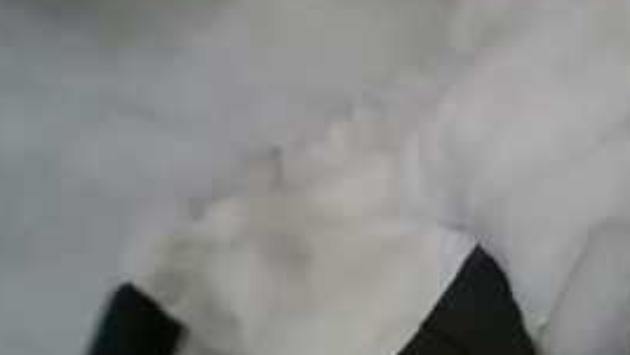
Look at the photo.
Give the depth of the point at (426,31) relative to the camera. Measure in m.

Roughly 0.293 meters from the viewpoint.

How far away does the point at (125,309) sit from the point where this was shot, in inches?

Roughly 11.2 inches.

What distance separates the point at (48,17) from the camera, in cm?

Somewhere near 43.5 centimeters.

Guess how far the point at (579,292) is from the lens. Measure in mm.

About 74 millimeters.

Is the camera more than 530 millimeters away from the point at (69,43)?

no

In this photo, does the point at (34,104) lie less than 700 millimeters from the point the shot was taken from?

yes

